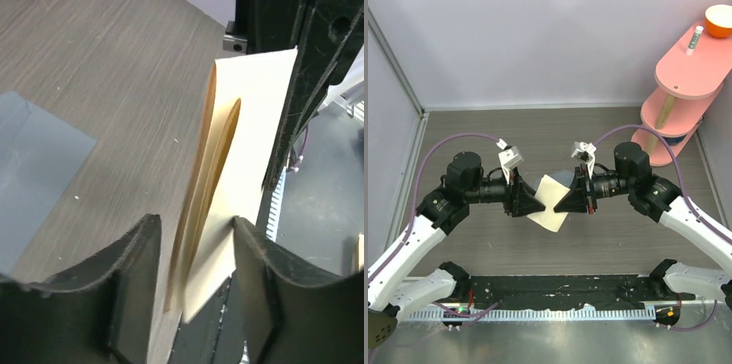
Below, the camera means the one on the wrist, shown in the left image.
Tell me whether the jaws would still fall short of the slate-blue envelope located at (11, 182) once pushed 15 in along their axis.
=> No.
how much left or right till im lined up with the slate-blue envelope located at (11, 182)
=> Left by 23.1 cm.
